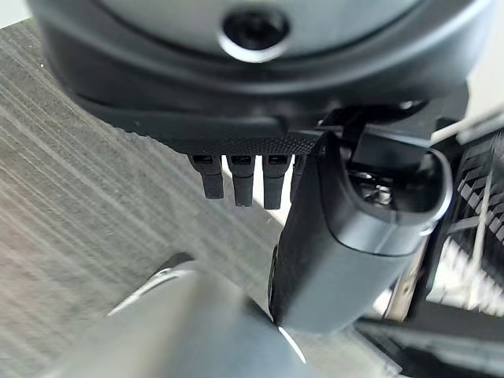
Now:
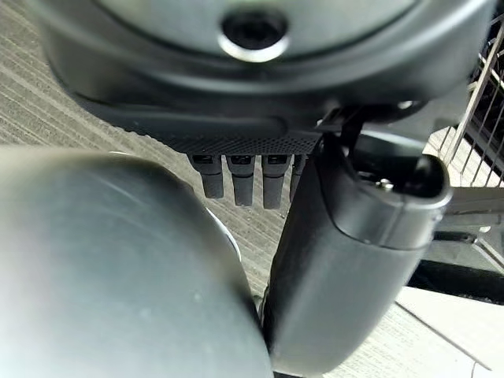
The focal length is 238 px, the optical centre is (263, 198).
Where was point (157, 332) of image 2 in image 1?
out of view
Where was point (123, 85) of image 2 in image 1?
on the gripper
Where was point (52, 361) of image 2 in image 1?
out of view
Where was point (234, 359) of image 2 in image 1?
out of view
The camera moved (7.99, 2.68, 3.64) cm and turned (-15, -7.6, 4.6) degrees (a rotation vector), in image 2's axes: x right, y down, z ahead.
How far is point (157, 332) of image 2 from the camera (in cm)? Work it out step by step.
Match in image 1: out of view, so can't triangulate
Depth ≈ 6.1 cm
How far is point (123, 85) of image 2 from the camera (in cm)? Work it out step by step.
Match in image 1: it moves with the camera, so can't triangulate
Depth ≈ 5.1 cm
